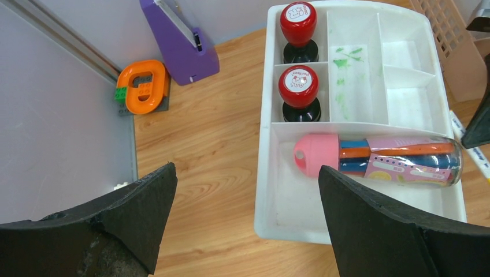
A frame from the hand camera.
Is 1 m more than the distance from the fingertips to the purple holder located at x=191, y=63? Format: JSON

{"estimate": true}

